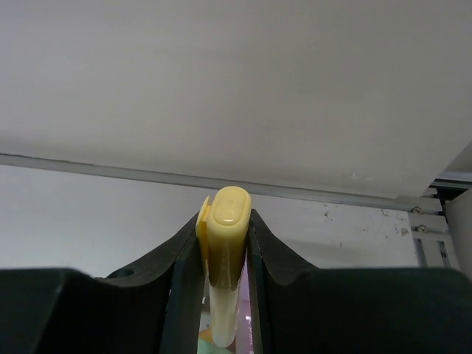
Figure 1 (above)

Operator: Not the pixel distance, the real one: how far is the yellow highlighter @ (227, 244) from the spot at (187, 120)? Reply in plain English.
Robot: approx 0.277m
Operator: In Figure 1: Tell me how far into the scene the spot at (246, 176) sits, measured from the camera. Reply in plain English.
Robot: It's 0.439m away.
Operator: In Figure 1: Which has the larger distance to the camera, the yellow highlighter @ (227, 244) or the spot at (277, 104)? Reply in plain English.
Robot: That would be the spot at (277, 104).
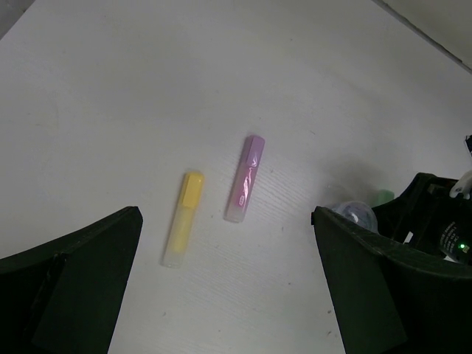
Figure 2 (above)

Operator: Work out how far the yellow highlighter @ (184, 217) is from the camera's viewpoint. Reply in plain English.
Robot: 0.352m or so.
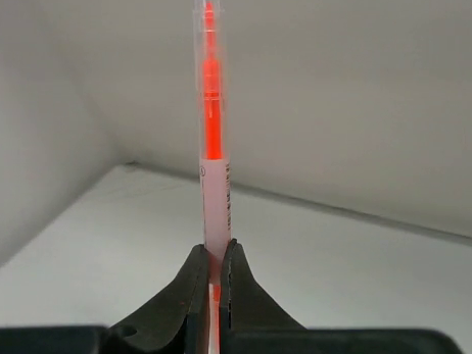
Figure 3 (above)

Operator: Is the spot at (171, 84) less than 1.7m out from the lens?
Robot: Yep.
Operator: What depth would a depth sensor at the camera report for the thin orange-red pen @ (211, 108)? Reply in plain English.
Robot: 0.128m.
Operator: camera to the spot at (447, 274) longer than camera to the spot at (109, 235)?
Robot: Nope.
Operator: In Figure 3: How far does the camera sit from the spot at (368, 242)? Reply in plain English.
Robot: Close to 0.588m.
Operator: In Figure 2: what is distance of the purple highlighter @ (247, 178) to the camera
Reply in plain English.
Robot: Somewhere near 0.376m.
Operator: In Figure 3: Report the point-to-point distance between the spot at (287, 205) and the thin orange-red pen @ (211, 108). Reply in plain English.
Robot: Approximately 0.584m.
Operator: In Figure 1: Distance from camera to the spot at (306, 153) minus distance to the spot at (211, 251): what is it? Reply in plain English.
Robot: The spot at (306, 153) is 0.259m farther back.
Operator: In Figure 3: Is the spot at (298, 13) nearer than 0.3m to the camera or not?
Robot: Nope.
